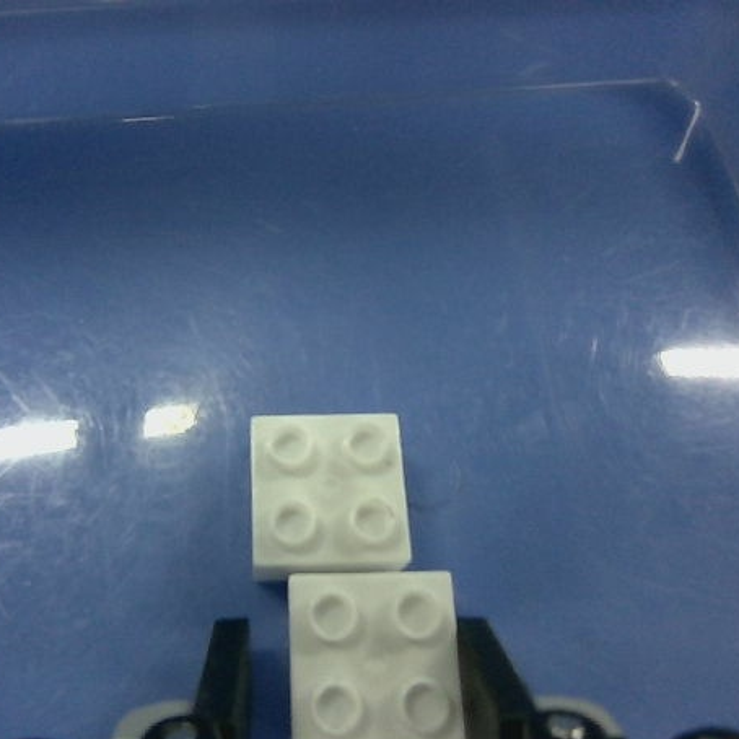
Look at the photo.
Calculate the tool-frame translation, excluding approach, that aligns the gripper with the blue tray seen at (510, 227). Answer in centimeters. It's 4.7 cm to the right and 9.9 cm up in the gripper's frame.
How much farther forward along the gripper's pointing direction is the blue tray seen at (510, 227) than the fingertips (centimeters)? I'd say 5.6 cm.
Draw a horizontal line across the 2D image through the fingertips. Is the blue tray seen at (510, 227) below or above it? In the 2D image, the blue tray seen at (510, 227) is above the fingertips.
